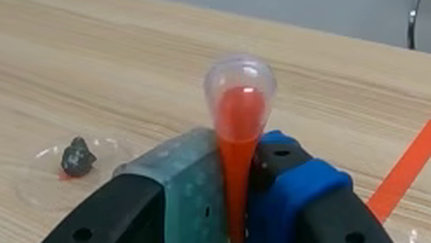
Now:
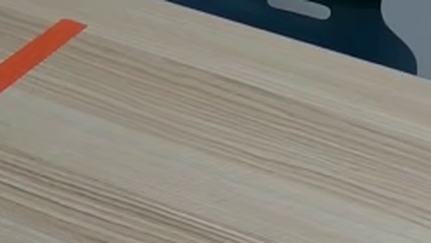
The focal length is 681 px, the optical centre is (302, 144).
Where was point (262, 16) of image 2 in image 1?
out of view
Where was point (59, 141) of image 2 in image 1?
out of view
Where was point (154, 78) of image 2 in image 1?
out of view
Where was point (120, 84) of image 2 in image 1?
out of view
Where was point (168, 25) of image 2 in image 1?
out of view
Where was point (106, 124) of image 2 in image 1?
out of view
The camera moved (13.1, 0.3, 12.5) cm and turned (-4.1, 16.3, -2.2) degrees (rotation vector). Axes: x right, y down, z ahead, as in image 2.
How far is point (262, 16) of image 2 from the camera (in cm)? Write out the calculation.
In image 1: out of view, so can't triangulate
Depth by eye: about 110.3 cm
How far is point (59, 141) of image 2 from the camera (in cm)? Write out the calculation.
In image 1: out of view, so can't triangulate
Depth by eye: about 38.3 cm
